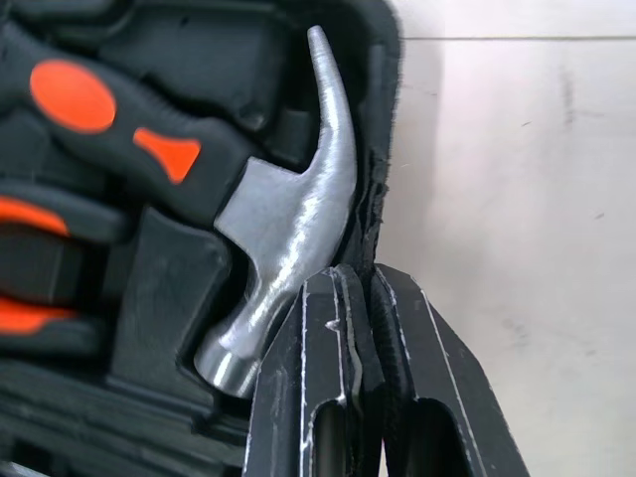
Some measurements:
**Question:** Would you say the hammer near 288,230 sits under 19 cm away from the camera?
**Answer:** Yep.

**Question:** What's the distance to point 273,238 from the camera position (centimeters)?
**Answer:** 10.5 cm.

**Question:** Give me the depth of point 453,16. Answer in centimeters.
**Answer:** 13.1 cm.

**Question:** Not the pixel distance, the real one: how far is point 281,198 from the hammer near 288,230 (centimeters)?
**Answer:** 0.9 cm.

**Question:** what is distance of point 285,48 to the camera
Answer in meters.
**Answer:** 0.113 m.

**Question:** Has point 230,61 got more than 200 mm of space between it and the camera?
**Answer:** Nope.

